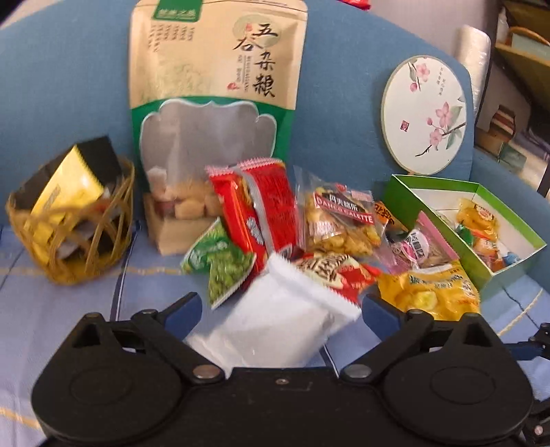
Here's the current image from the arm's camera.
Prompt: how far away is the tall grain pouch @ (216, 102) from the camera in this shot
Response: 0.198 m

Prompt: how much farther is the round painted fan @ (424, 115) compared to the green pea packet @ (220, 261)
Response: 0.122 m

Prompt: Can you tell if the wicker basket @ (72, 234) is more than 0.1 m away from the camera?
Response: yes

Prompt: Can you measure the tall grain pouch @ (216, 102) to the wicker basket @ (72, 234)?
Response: 0.163 m

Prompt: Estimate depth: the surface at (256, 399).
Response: 0.051 m

